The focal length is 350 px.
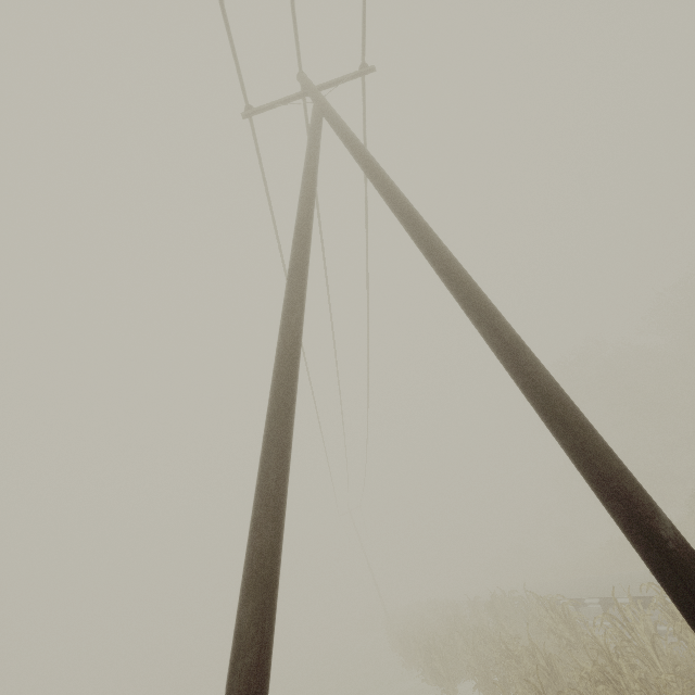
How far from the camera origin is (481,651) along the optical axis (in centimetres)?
1338

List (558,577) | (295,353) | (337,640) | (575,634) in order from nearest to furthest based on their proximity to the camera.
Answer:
(295,353) → (575,634) → (558,577) → (337,640)

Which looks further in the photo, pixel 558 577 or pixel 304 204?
pixel 558 577

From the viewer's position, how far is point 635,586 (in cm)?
1589

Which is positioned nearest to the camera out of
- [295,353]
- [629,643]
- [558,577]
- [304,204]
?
[295,353]

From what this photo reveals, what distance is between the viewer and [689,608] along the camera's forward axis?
191 centimetres

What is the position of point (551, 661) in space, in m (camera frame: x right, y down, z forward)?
(4.82, 7.44, 8.23)

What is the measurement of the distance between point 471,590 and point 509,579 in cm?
1159

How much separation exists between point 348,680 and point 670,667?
2595cm

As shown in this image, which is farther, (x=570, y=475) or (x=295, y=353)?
(x=570, y=475)

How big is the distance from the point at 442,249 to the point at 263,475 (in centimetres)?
280

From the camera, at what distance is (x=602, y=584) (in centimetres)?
1930

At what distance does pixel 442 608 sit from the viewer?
2508 centimetres

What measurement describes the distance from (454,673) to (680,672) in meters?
10.1

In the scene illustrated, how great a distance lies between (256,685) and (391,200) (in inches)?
182

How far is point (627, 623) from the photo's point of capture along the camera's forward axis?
7.39 metres

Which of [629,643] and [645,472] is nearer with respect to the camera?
[629,643]

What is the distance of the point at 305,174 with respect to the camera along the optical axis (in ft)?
16.6

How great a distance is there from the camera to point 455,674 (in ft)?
42.6
